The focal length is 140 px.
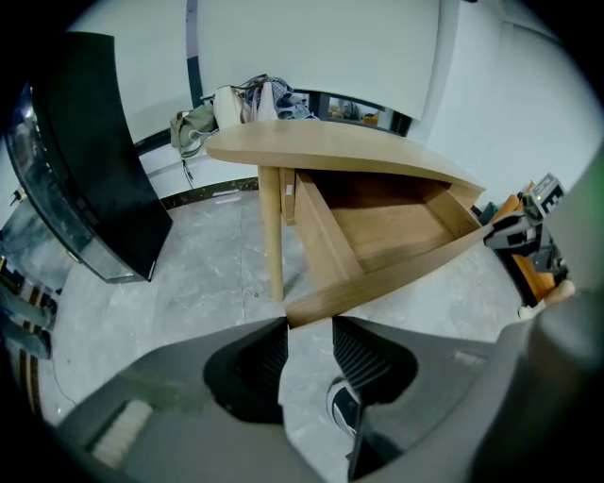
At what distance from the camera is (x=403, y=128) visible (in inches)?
37.83

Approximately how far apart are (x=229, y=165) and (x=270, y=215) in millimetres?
722

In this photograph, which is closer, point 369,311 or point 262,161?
point 262,161

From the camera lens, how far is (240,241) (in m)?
0.616

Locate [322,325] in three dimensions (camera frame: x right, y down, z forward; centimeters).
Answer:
(6.2, 26.6, 41.7)

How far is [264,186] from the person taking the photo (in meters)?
0.215

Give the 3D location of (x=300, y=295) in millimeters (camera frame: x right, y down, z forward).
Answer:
(-8, 182, 477)

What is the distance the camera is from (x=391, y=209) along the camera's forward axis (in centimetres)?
25.4

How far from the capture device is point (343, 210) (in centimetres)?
24.2

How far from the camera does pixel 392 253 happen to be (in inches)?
7.67

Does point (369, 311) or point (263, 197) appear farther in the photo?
point (369, 311)

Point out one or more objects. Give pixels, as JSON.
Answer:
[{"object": "tall black cabinet", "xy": [105, 161]}]

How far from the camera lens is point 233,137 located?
188 millimetres

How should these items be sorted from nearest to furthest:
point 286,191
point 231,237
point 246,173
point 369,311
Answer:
1. point 286,191
2. point 369,311
3. point 231,237
4. point 246,173

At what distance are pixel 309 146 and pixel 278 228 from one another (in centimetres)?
17.0

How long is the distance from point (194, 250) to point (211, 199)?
432 millimetres

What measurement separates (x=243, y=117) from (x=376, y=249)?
85.3 centimetres

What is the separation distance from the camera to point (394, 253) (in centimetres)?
19.4
